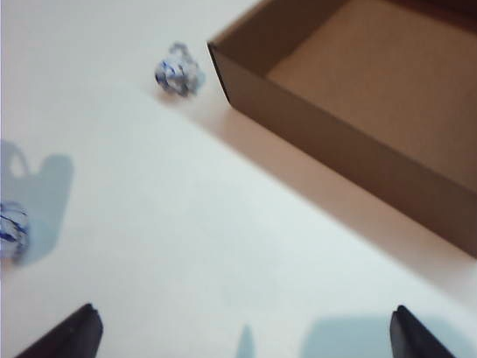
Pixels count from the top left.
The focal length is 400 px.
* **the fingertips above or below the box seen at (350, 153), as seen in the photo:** Below
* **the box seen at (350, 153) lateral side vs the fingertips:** Right
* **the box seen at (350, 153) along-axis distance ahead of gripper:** 139 millimeters
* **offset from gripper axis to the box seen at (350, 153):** Right by 44 millimeters; down by 33 millimeters
